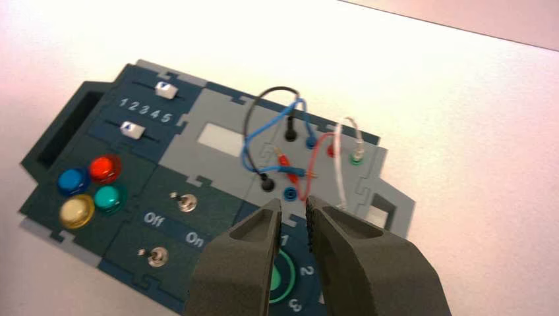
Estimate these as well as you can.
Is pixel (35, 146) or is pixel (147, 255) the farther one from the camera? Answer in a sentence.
That would be pixel (35, 146).
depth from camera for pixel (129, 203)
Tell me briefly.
Approximately 27.4 centimeters.
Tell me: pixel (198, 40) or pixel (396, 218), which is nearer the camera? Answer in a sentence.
Pixel (396, 218) sits closer.
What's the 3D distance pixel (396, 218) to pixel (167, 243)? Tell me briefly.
Roughly 20.9 centimeters in a straight line.
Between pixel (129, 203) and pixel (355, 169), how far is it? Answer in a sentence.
It comes to 22.3 centimeters.
